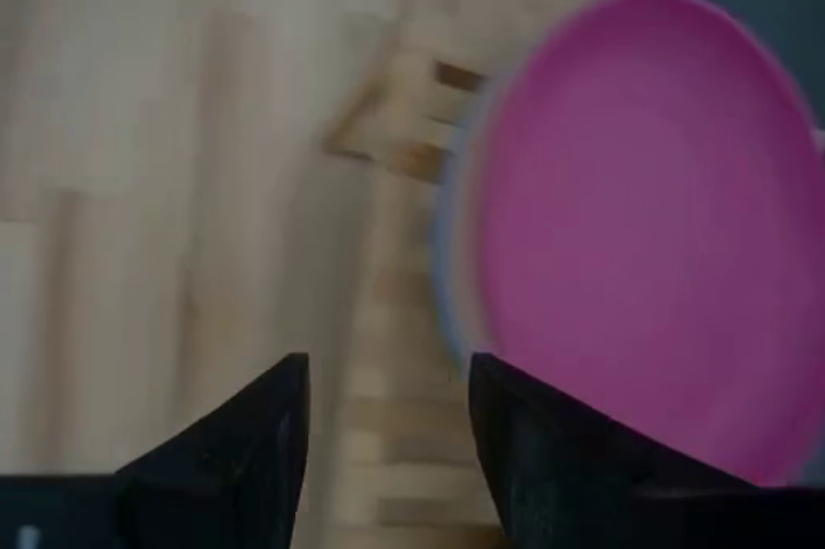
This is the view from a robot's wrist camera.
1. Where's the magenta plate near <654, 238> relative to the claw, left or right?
Right.
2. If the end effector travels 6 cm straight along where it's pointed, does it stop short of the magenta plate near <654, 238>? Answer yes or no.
Yes.
